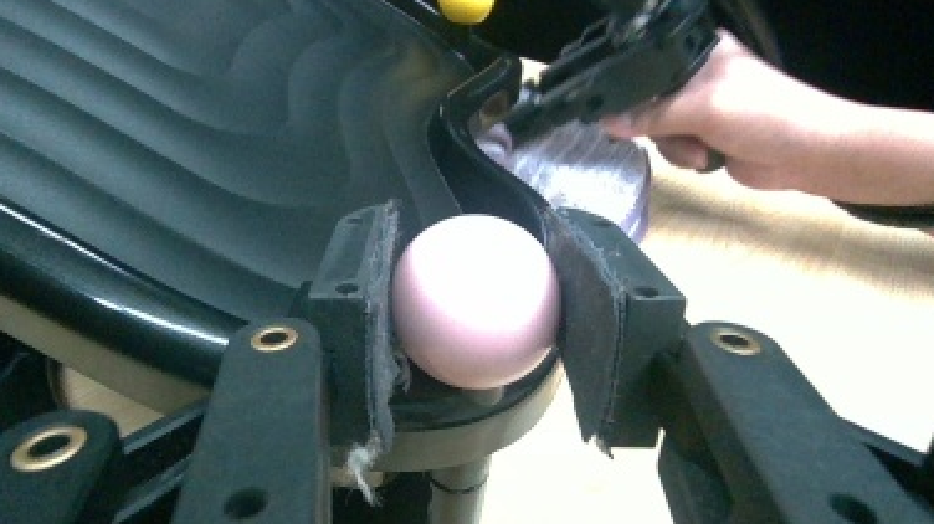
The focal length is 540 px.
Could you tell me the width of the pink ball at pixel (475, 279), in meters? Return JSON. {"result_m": 0.03}
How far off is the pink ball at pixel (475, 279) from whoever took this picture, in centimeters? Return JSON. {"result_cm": 9}
